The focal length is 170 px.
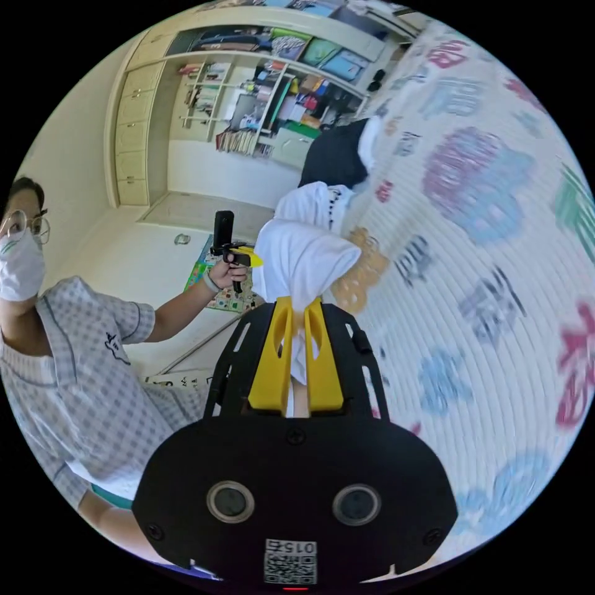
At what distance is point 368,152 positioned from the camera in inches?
11.30

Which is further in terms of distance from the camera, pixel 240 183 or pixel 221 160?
pixel 240 183

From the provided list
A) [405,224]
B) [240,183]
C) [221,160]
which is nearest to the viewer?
[405,224]

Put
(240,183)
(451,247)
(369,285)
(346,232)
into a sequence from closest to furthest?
(451,247) → (369,285) → (346,232) → (240,183)

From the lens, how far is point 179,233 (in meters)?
1.881

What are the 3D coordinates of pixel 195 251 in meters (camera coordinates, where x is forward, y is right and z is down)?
(1.790, -1.207, -0.581)

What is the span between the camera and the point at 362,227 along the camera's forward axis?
32.7cm

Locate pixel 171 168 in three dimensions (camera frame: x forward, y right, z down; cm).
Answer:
(180.1, -199.0, -207.2)

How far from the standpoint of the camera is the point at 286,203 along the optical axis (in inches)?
17.68

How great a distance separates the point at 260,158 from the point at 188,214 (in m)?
1.328

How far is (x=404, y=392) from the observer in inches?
7.42

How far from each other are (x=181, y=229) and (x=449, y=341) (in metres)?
2.690

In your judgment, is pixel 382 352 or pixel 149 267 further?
pixel 149 267

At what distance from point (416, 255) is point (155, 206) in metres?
3.360

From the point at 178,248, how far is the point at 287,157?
1794 mm

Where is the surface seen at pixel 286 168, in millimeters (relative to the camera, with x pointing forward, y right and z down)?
(2076, -171, -1911)

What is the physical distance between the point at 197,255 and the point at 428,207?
2.119 m

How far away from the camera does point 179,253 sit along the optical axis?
5.593 ft

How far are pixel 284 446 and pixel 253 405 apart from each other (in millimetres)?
22

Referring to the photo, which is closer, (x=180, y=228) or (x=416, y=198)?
(x=416, y=198)

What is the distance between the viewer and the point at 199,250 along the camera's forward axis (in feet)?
5.979

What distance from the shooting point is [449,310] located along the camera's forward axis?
0.501 ft

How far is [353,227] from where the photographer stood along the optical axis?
359 millimetres
